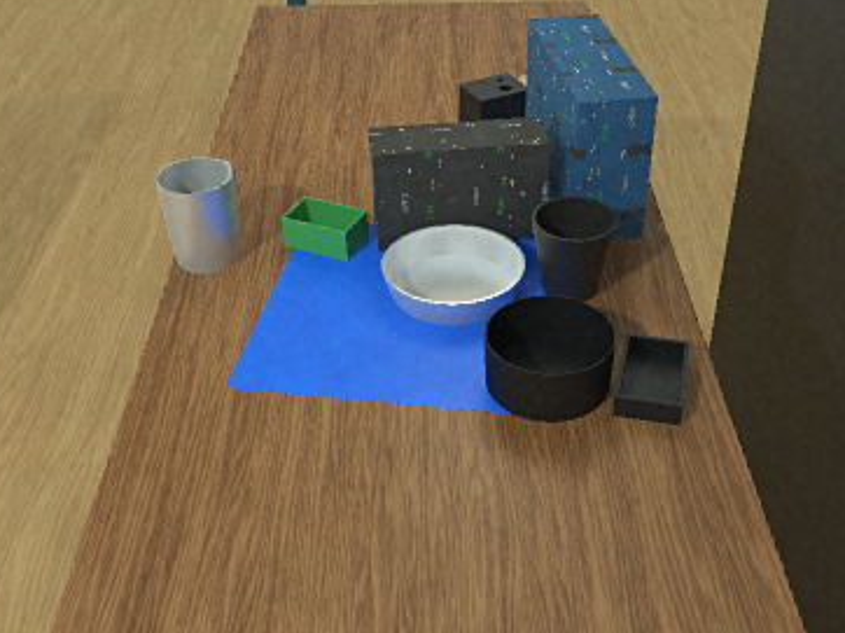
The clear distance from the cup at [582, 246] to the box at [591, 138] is 33 mm.
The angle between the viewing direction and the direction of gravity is 53°.
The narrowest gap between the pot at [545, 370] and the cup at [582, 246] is 54 mm.
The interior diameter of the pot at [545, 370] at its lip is 107 mm.
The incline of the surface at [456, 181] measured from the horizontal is 90°.
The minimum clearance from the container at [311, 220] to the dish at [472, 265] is 49 mm.
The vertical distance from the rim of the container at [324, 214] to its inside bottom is 31 mm.
